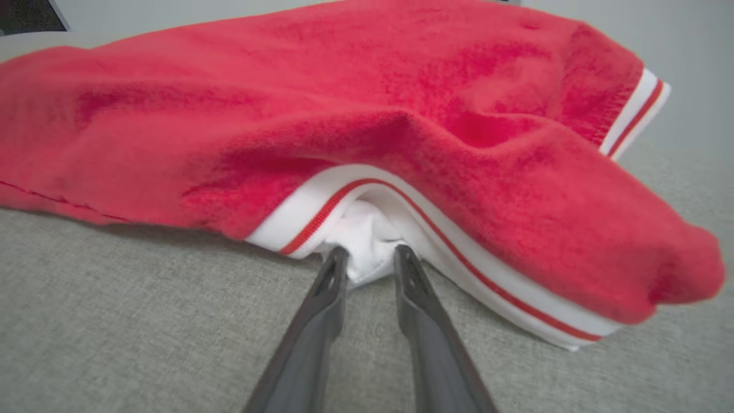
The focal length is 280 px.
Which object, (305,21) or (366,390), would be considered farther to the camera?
(305,21)

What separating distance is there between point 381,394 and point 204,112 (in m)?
0.111

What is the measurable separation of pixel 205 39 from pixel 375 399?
179 mm

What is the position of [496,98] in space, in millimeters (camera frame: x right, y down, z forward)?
(46, -46, 98)

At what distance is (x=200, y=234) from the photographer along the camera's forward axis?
0.117m

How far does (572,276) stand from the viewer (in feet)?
0.249

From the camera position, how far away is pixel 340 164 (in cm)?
9.2

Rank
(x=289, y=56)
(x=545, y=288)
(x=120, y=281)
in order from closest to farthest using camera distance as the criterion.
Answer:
(x=545, y=288)
(x=120, y=281)
(x=289, y=56)

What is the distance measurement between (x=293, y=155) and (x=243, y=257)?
49mm

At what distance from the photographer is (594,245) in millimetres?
73

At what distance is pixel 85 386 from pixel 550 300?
14.3 centimetres

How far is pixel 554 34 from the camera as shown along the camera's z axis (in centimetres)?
11.1

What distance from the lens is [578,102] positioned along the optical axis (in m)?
0.115

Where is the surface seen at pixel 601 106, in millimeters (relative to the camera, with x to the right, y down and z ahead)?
(98, -51, 114)

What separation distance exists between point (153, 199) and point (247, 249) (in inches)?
1.41

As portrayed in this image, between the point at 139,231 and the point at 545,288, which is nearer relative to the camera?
the point at 545,288

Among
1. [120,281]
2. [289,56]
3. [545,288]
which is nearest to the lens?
[545,288]

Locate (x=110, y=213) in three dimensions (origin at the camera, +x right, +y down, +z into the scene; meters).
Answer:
(-0.095, -0.006, 0.103)

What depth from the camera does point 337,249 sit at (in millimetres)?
98

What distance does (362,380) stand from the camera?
86 mm

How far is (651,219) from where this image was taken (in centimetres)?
7.1
